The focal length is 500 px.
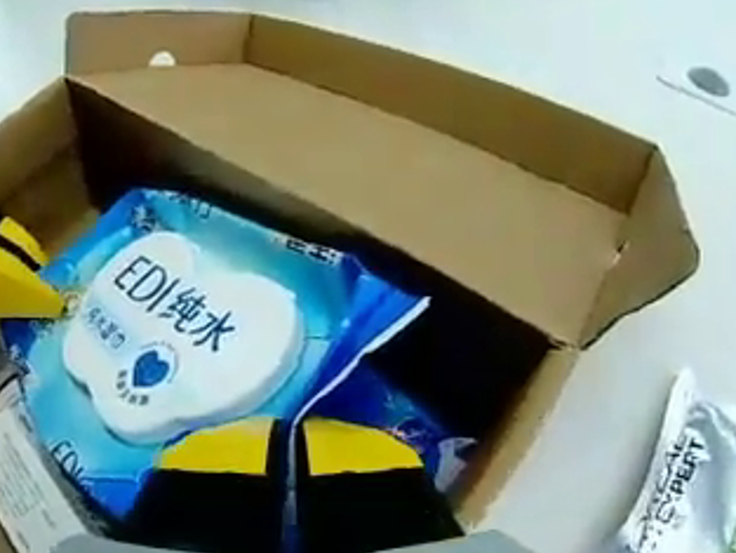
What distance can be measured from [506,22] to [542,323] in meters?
0.354

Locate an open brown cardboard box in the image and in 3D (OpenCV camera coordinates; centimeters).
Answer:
[473,163], at (5.4, -5.5, 24.1)

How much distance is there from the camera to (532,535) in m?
0.168

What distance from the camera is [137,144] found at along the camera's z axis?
215 mm

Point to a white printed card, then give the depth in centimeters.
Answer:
[12, 481], 12.6 centimeters

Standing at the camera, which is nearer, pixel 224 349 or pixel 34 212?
pixel 224 349

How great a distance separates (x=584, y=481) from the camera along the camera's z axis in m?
0.177

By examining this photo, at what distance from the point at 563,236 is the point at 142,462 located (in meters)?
0.167

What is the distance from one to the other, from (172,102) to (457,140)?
157 millimetres

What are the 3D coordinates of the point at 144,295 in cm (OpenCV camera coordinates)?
(-8.5, 0.9, 17.7)

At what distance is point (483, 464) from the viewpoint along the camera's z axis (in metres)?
0.111

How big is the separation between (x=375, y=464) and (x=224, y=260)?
0.112 metres

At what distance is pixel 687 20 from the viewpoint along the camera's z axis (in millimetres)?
370

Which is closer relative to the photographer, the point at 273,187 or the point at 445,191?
the point at 273,187

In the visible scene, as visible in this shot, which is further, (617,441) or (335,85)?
(335,85)

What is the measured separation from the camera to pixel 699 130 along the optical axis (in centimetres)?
28.2

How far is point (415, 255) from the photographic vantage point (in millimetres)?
139

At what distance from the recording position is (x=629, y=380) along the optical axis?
0.198m

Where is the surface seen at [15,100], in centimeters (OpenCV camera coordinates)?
(-37.8, -18.2, 41.1)
